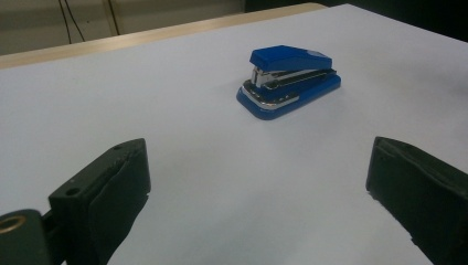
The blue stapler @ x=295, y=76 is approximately 7.2 centimeters in width.
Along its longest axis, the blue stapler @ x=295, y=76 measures 11.0 centimeters.
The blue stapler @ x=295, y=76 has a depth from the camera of 26.7 centimeters.
